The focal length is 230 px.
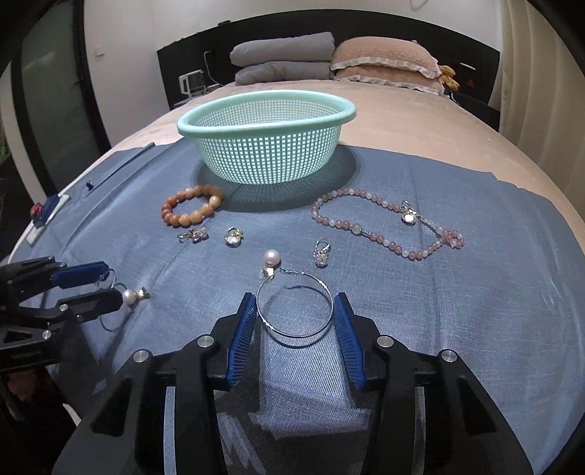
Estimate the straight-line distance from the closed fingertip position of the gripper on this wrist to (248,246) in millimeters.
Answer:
69

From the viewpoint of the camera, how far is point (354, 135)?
33.0 centimetres

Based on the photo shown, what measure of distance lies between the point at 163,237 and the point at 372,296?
0.189 metres

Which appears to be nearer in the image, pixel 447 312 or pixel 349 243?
pixel 447 312

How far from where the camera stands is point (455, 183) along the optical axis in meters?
0.220

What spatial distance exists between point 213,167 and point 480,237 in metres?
0.284

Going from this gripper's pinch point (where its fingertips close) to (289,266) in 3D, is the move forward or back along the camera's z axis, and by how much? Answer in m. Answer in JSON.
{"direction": "forward", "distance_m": 0.032}

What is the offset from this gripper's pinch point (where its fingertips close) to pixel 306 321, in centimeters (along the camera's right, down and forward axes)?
(0.8, 1.1, 0.3)

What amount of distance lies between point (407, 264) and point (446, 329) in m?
0.059

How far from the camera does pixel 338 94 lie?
0.623m

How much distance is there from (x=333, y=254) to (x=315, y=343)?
7.0 centimetres

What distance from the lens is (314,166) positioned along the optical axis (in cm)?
22.4

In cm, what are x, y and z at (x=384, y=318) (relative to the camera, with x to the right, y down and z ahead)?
(5.8, 4.7, 12.7)

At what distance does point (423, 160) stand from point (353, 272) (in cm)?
22.6

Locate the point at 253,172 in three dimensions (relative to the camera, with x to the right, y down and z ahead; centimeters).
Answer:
(-3.7, -6.9, 20.9)

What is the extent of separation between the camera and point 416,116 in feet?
1.453

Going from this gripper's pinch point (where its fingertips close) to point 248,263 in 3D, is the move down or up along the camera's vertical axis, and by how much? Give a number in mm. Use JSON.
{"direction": "up", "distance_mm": 22}

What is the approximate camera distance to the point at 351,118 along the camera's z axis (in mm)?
190

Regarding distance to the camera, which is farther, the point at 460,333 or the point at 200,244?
the point at 200,244

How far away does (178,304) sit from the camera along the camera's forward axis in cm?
14.4

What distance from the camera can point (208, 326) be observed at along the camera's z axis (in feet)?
0.434

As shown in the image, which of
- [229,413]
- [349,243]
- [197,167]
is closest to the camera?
[229,413]

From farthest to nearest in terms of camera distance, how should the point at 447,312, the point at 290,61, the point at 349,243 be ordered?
the point at 290,61, the point at 349,243, the point at 447,312

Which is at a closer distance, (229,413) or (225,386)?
(225,386)

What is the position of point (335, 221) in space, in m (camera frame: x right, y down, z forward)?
(0.037, -0.019, 0.191)

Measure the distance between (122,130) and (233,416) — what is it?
85.27 inches

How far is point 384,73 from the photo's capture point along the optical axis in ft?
3.136
